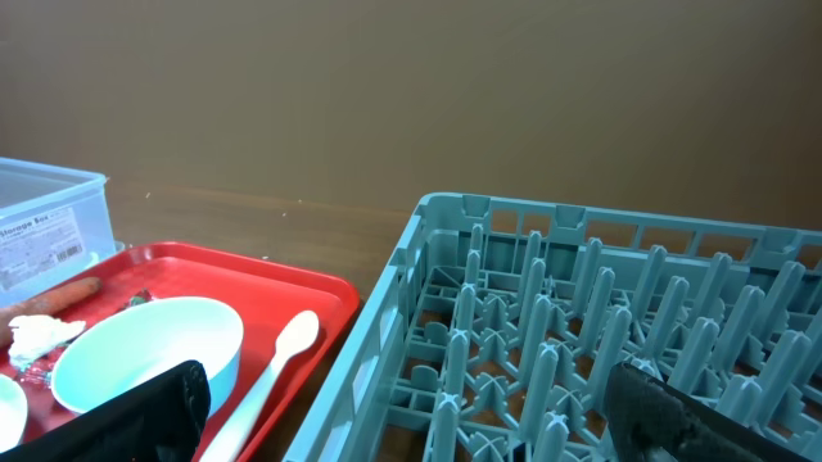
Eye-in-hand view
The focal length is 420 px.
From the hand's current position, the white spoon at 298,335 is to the left.
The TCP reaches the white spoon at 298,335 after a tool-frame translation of 9.5 cm left, 16.2 cm down and 21.7 cm forward.
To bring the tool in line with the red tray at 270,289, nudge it left.
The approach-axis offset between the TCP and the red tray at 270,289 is 30.3 cm.
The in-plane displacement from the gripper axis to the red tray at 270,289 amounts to 14.7 cm left and 17.0 cm down.
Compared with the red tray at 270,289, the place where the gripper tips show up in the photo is lower.
